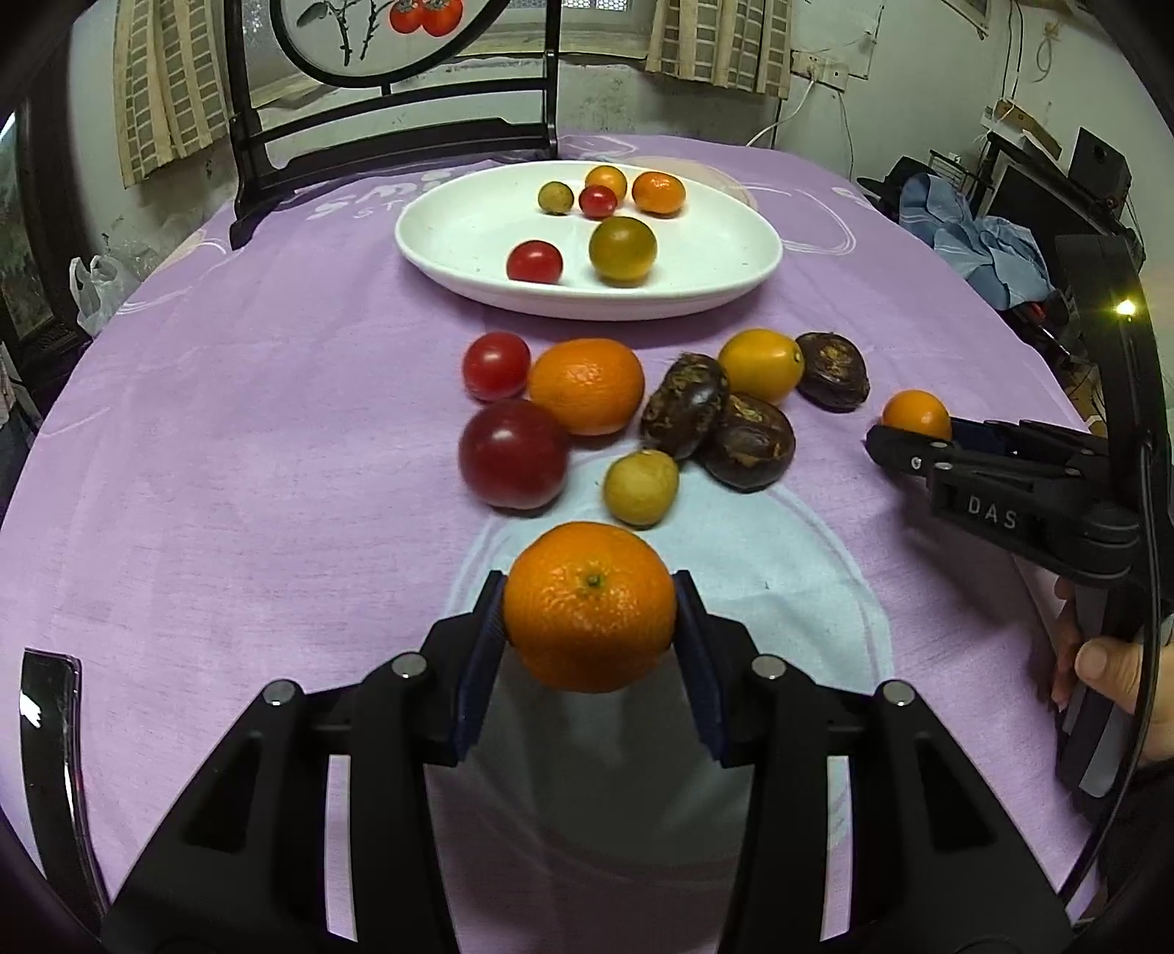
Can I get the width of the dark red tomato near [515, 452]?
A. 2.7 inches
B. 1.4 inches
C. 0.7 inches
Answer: B. 1.4 inches
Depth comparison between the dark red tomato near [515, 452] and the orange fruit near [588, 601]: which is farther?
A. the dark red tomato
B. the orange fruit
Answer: A. the dark red tomato
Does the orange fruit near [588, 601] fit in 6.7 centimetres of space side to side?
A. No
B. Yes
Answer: B. Yes
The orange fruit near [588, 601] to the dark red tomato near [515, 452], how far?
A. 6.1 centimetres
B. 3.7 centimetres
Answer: A. 6.1 centimetres
